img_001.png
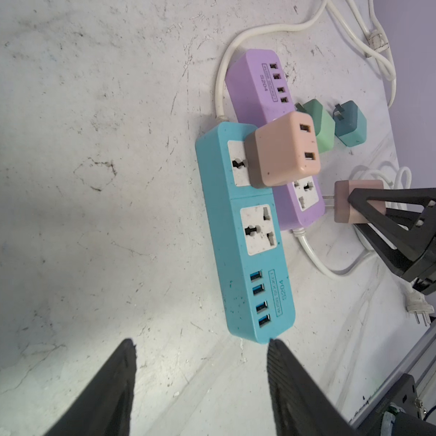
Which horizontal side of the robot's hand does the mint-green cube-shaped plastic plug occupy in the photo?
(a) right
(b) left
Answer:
a
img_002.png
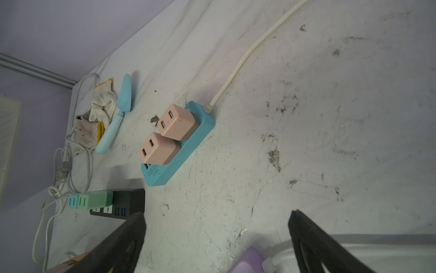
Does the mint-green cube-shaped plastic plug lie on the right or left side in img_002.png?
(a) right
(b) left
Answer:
b
